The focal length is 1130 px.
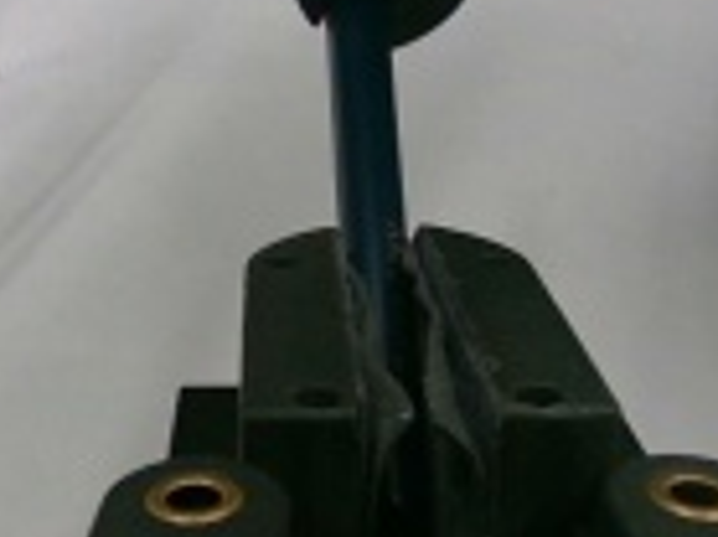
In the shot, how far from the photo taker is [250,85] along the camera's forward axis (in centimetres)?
33.7

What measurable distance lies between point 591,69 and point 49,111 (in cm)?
17.9

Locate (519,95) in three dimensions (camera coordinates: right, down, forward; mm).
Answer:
(49, -53, 359)

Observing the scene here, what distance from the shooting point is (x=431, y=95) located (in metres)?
0.350

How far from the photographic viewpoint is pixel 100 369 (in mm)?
232

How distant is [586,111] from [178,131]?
0.129 metres

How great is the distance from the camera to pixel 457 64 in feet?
1.210

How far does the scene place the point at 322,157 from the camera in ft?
1.022

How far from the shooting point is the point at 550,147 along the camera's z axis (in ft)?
1.106

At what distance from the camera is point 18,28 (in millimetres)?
340

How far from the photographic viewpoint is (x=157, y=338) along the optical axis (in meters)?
0.242

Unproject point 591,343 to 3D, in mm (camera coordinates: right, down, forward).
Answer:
(54, 18, 267)
